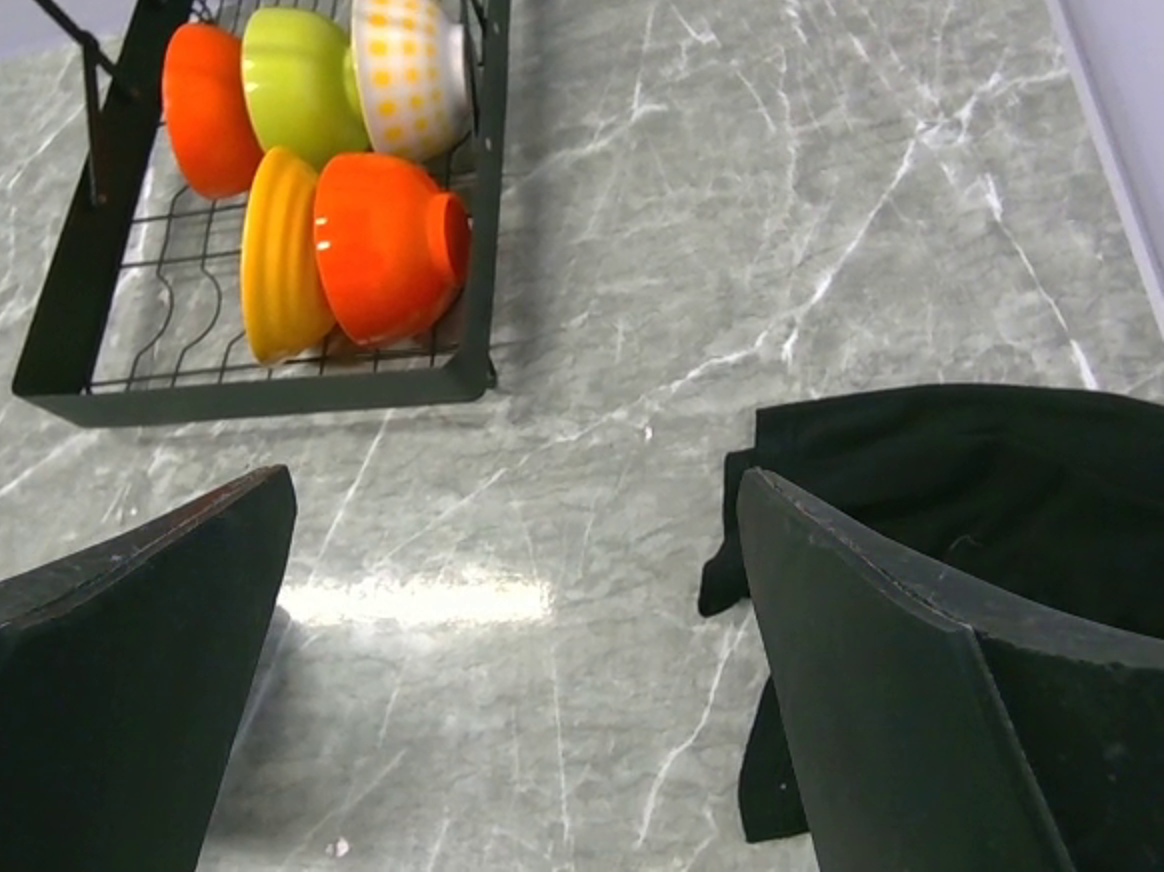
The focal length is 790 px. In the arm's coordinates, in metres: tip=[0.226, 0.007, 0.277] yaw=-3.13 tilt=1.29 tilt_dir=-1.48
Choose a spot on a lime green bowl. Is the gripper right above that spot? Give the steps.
Lime green bowl: pixel (299, 83)
Going straight down, the gripper lands at: (677, 631)
Error right in the picture: about -0.193 m
Error up in the picture: about 0.308 m
Picture right, in the arm's axes = (cos(yaw), sin(yaw)) = (cos(-3.13), sin(-3.13)) = (-1.000, -0.012)
Picture up, in the arm's axes = (-sin(yaw), cos(yaw)) = (0.012, -1.000)
Move = error right * picture right + error up * picture up = -0.193 * (-1.000, -0.012) + 0.308 * (0.012, -1.000) = (0.197, -0.306) m
New position = tip + move = (0.226, 0.007) + (0.197, -0.306) = (0.423, -0.299) m
Length of the move = sqrt(0.197^2 + (-0.306)^2) = 0.364 m
Lined up (within 0.02 m)? 0.364 >= 0.02, so no
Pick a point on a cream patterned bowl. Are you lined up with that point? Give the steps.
Cream patterned bowl: pixel (407, 47)
Going straight down, the gripper lands at: (677, 631)
Error right in the picture: about -0.120 m
Error up in the picture: about 0.309 m
Picture right, in the arm's axes = (cos(yaw), sin(yaw)) = (cos(-3.13), sin(-3.13)) = (-1.000, -0.012)
Picture up, in the arm's axes = (-sin(yaw), cos(yaw)) = (0.012, -1.000)
Move = error right * picture right + error up * picture up = -0.120 * (-1.000, -0.012) + 0.309 * (0.012, -1.000) = (0.124, -0.308) m
New position = tip + move = (0.226, 0.007) + (0.124, -0.308) = (0.350, -0.301) m
Length of the move = sqrt(0.124^2 + (-0.308)^2) = 0.332 m
Lined up (within 0.02 m)? 0.332 >= 0.02, so no
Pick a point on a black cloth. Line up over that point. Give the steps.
Black cloth: pixel (1001, 481)
Going straight down, the gripper lands at: (677, 631)
Error right in the picture: about 0.157 m
Error up in the picture: about 0.062 m
Picture right, in the arm's axes = (cos(yaw), sin(yaw)) = (cos(-3.13), sin(-3.13)) = (-1.000, -0.012)
Picture up, in the arm's axes = (-sin(yaw), cos(yaw)) = (0.012, -1.000)
Move = error right * picture right + error up * picture up = 0.157 * (-1.000, -0.012) + 0.062 * (0.012, -1.000) = (-0.156, -0.064) m
New position = tip + move = (0.226, 0.007) + (-0.156, -0.064) = (0.070, -0.057) m
Length of the move = sqrt((-0.156)^2 + (-0.064)^2) = 0.169 m
Lined up before the move (within 0.02 m)? 0.169 >= 0.02, so no
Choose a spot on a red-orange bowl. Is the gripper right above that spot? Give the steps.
Red-orange bowl: pixel (207, 113)
Going straight down, the gripper lands at: (677, 631)
Error right in the picture: about -0.259 m
Error up in the picture: about 0.302 m
Picture right, in the arm's axes = (cos(yaw), sin(yaw)) = (cos(-3.13), sin(-3.13)) = (-1.000, -0.012)
Picture up, in the arm's axes = (-sin(yaw), cos(yaw)) = (0.012, -1.000)
Move = error right * picture right + error up * picture up = -0.259 * (-1.000, -0.012) + 0.302 * (0.012, -1.000) = (0.263, -0.299) m
New position = tip + move = (0.226, 0.007) + (0.263, -0.299) = (0.489, -0.292) m
Length of the move = sqrt(0.263^2 + (-0.299)^2) = 0.398 m
Lined up (within 0.02 m)? 0.398 >= 0.02, so no
